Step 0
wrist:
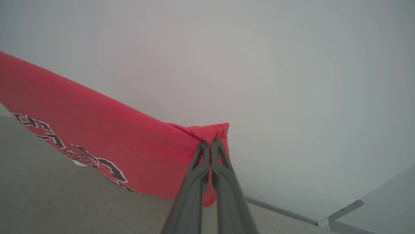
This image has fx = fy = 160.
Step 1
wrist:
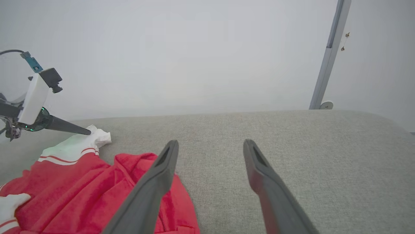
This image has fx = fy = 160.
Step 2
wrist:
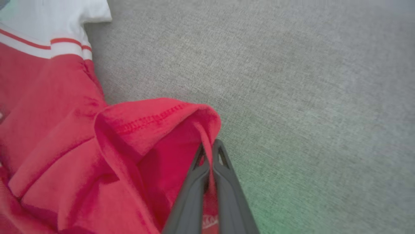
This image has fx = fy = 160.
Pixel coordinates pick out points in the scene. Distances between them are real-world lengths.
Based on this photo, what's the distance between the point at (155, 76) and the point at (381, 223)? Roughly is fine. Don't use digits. Eight inches.
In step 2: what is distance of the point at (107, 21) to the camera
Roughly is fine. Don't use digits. Six inches.
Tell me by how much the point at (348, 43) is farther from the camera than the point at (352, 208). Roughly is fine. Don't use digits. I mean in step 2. One inch.
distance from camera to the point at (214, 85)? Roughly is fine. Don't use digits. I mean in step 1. Twenty-one inches.
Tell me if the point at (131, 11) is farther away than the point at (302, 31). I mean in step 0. Yes.
